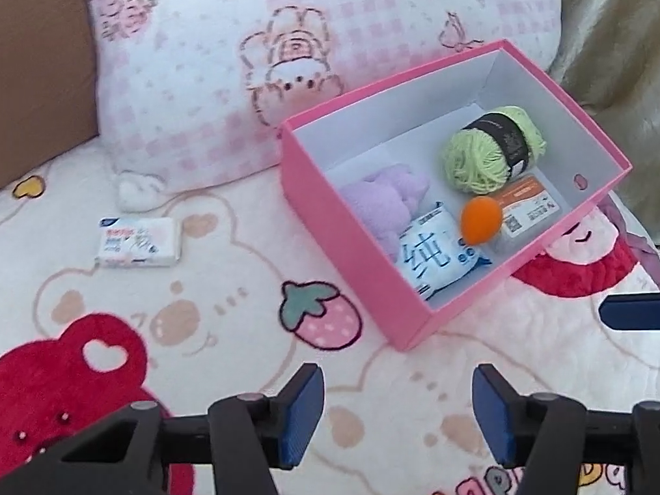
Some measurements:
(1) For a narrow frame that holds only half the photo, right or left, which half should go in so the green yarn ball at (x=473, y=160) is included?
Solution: right
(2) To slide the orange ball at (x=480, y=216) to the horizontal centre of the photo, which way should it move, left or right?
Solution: left
